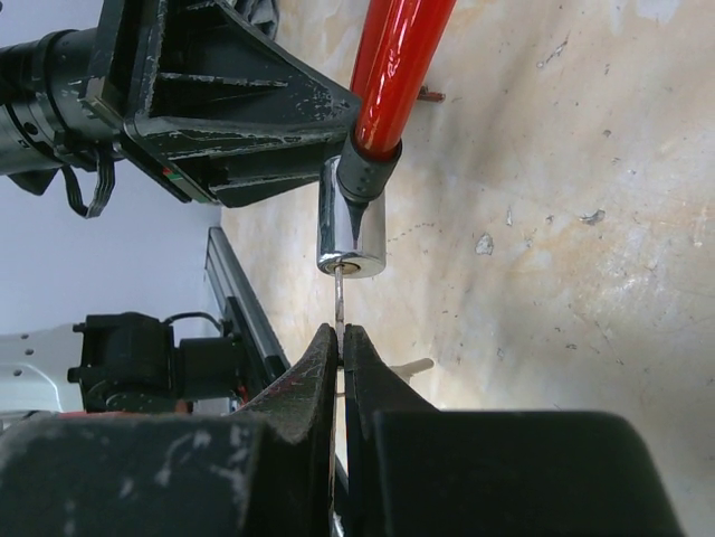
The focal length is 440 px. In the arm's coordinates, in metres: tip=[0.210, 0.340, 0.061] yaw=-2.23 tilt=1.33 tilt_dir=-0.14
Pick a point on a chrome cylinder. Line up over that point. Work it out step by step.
Chrome cylinder: pixel (352, 224)
Going straight down, the gripper lands at: (460, 332)
Offset right in the image ≈ 0.006 m (measured parallel to the ground, though from here the point appears left of the landing spot)
Offset up in the image ≈ 0.036 m
Image right, in the arm's axes = (cos(yaw), sin(yaw)) = (cos(-2.23), sin(-2.23)) = (-0.612, -0.790)
Image up, in the arm's axes = (-sin(yaw), cos(yaw)) = (0.790, -0.612)
Move = offset right × image right + offset up × image up = 0.006 × (-0.612, -0.790) + 0.036 × (0.790, -0.612) = (0.025, -0.027) m
Target = tip + move = (0.210, 0.340) + (0.025, -0.027) = (0.235, 0.313) m
Length of the move = √(0.025² + (-0.027)²) = 0.037 m
Lined up before the move (within 0.02 m)? 0.037 ≥ 0.02, so no
